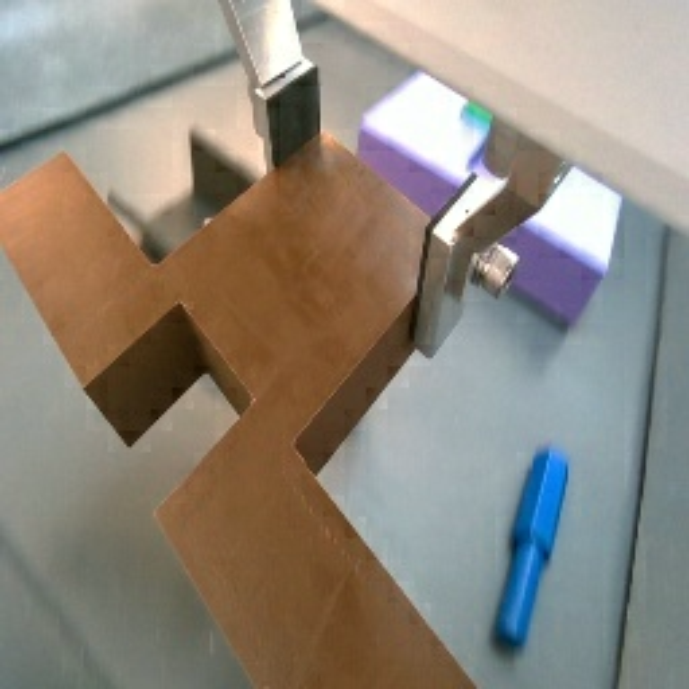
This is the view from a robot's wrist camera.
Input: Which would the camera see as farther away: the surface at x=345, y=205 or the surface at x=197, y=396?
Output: surface at x=197, y=396
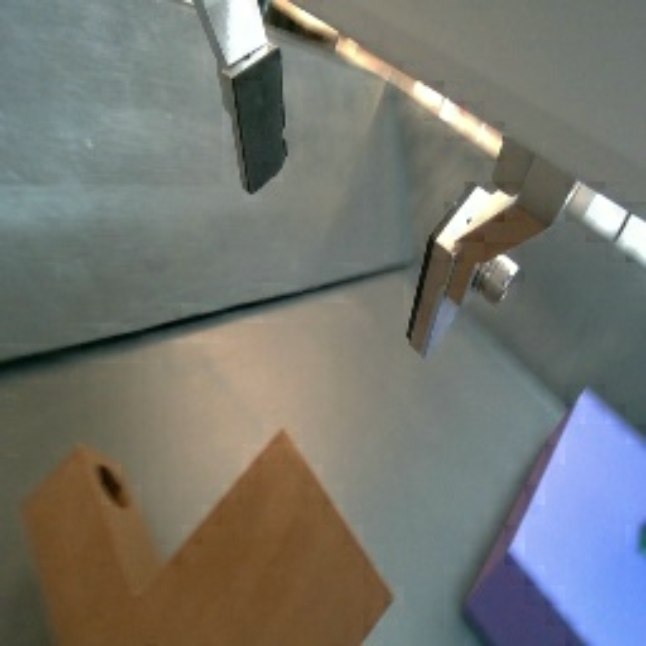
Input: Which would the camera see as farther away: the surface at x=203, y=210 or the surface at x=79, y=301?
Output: surface at x=203, y=210
